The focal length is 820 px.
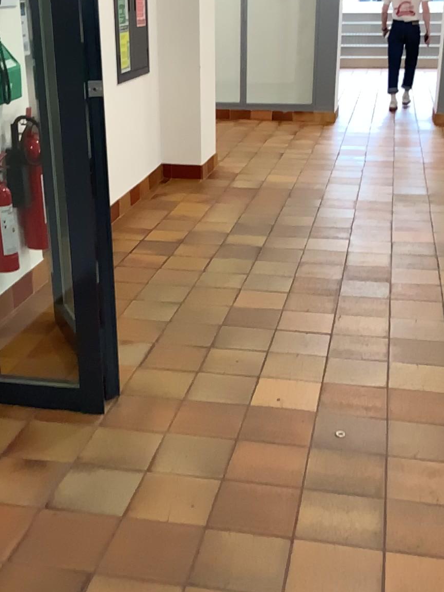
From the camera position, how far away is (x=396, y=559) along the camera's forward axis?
2225 mm

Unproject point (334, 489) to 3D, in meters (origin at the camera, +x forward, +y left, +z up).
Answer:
(2.54, -0.35, -0.60)

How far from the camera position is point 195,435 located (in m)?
2.84

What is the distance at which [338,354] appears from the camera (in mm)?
3453

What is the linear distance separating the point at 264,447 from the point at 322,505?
368mm

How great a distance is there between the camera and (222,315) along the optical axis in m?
3.86

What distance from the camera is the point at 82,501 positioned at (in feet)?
8.13

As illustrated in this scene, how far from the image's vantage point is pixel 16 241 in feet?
12.4

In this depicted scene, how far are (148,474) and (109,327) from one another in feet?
3.26

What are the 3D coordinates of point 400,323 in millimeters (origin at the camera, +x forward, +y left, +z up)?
(3759, -814, -125)

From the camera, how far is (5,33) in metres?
3.58

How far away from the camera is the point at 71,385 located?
10.2ft

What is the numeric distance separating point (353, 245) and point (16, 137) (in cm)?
206

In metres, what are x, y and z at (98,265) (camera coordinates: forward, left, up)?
(3.44, 0.52, 0.13)

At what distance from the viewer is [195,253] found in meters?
4.68
